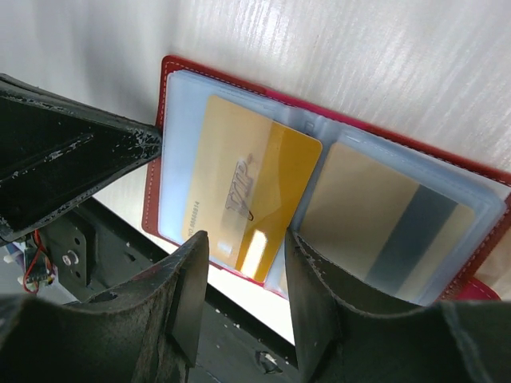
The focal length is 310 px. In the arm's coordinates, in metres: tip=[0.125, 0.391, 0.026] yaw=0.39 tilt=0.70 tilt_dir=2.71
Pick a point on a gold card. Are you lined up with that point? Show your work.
Gold card: pixel (251, 187)
Spot straight below the gripper: (256, 229)
Gap right in the picture ≈ -0.003 m
Gap up in the picture ≈ 0.023 m
Picture right, in the arm's axes = (cos(yaw), sin(yaw)) = (cos(0.39), sin(0.39)) = (0.925, 0.380)
Picture up, in the arm's axes = (-sin(yaw), cos(yaw)) = (-0.380, 0.925)
Move = gap right * picture right + gap up * picture up = -0.003 * (0.925, 0.380) + 0.023 * (-0.380, 0.925) = (-0.012, 0.020) m
New position = tip + move = (0.125, 0.391) + (-0.012, 0.020) = (0.113, 0.411) m
Length of the move = sqrt((-0.012)^2 + 0.020^2) = 0.023 m
Lined up (within 0.02 m)? 0.023 >= 0.02, so no
